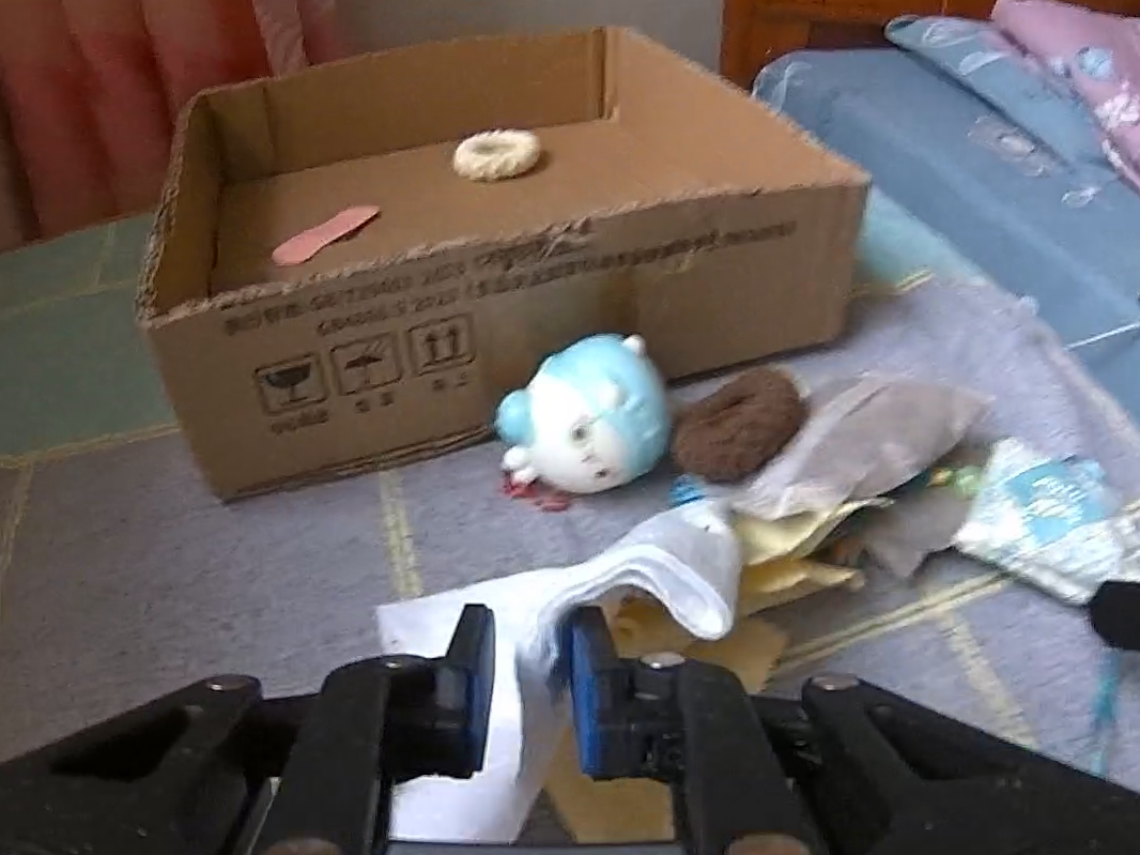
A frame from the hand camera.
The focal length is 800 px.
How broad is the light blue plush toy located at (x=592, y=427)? 5.2 cm
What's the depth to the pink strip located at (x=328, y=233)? 35.4 cm
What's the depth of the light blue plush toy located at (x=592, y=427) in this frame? 23.1 cm
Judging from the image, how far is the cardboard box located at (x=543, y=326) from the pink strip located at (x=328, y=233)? 15.2 cm
